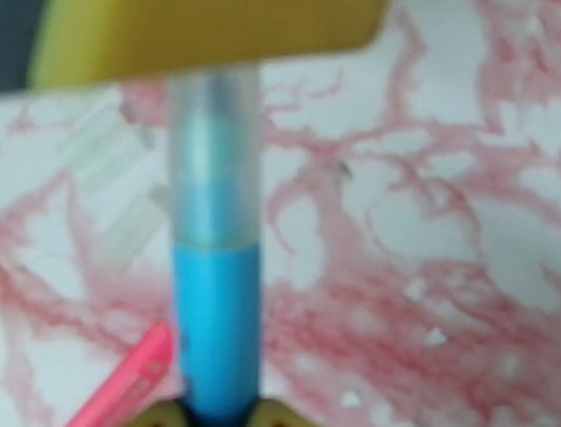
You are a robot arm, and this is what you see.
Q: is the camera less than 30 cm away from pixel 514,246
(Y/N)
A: Y
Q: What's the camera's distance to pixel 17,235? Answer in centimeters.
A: 24.8
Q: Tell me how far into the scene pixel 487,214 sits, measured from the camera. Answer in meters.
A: 0.194
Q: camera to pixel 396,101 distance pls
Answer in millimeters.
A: 217
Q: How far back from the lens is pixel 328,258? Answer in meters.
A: 0.205
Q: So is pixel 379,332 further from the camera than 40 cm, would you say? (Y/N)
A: N
